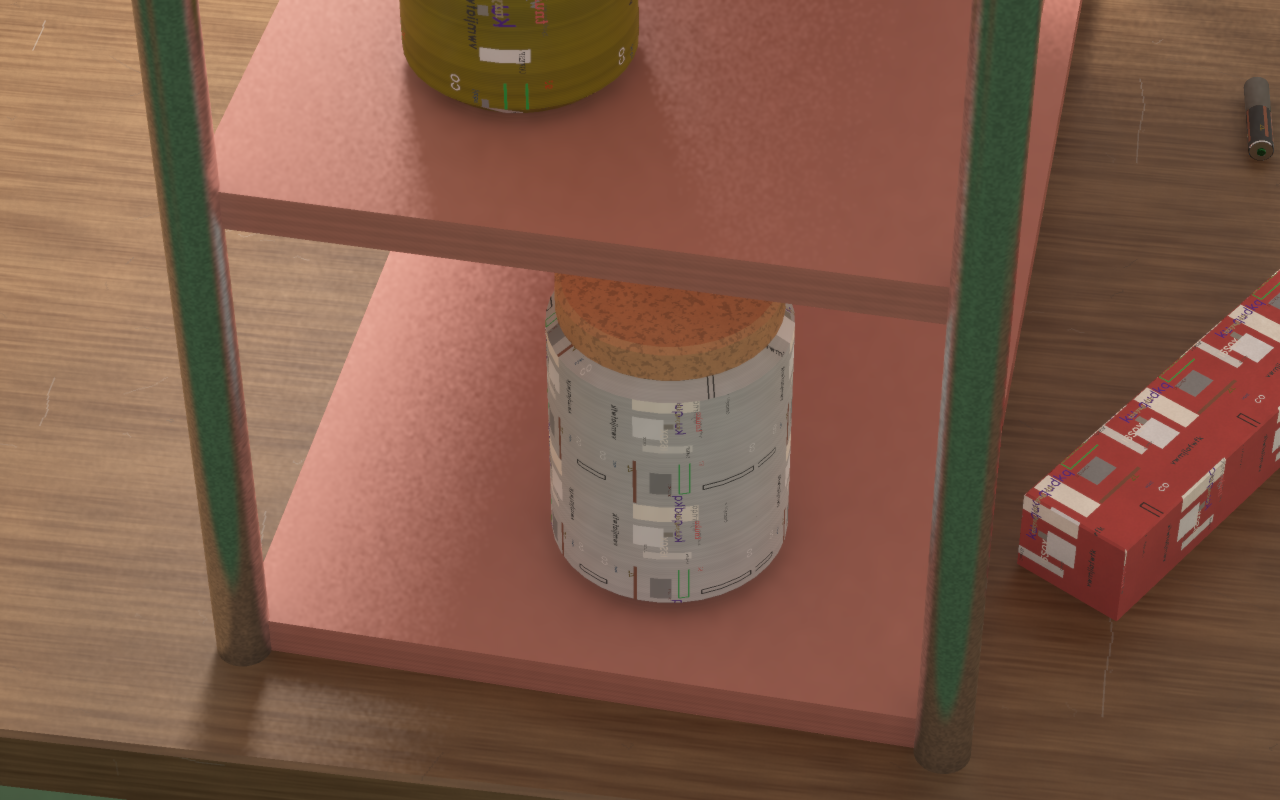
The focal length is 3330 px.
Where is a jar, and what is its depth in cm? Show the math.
Pixel: (667, 435)
Endpoints: (549, 435), (790, 444)
Span in the image = sqrt((790 - 549)^2 + (444 - 435)^2) = 241 px
Physical span ≈ 8.3 cm
Distance from the camera = focal length * physical span / span in the image = 3330 * 8.3 / 241 = 114.7 cm
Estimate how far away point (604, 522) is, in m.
1.141
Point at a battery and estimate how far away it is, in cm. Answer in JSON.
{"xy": [1258, 118], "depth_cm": 137.4}
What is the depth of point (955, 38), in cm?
108.7
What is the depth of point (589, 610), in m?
1.164
